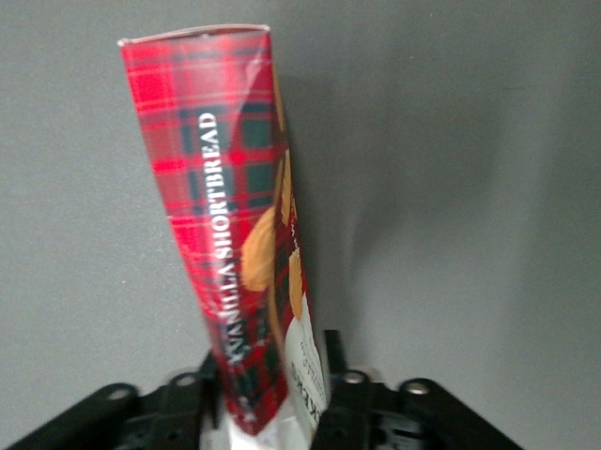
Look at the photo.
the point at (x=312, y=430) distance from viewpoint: 149 millimeters.
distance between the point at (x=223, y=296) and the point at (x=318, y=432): 46 millimeters.
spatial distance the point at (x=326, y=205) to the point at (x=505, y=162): 112 millimeters.
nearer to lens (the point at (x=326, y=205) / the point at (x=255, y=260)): The point at (x=255, y=260).
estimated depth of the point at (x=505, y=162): 220 millimeters.
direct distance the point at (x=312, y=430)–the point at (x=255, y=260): 86 millimeters.
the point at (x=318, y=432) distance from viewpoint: 84 millimeters.
